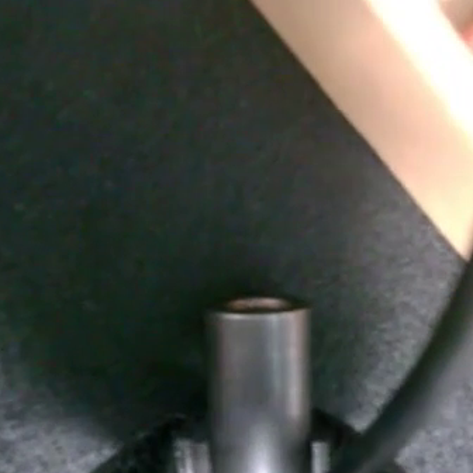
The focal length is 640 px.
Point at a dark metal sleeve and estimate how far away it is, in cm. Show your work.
Position in the image: (259, 337)
Endpoints: (210, 406), (310, 404)
Size in the image = √((310 - 210)² + (406 - 404)²) = 100 px
Actual size ≈ 1.8 cm
Depth = focal length · actual size / size in the image = 640 · 1.8 / 100 = 11.5 cm
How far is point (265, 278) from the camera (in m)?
0.14
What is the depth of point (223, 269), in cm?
13.3
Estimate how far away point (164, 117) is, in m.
0.12
